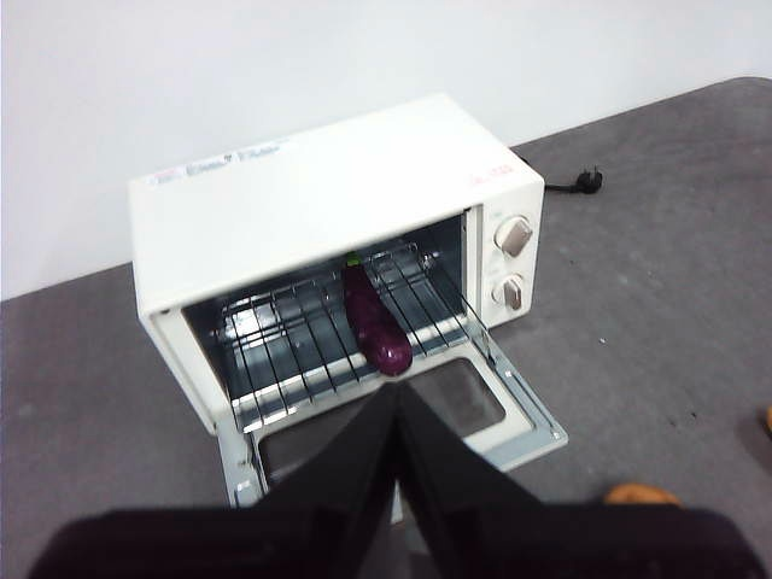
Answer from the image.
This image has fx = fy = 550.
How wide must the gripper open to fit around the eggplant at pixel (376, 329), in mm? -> Maybe 42 mm.
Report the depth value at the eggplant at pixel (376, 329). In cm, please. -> 49.6 cm.
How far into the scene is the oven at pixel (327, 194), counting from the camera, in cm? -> Somewhere near 50.3 cm.
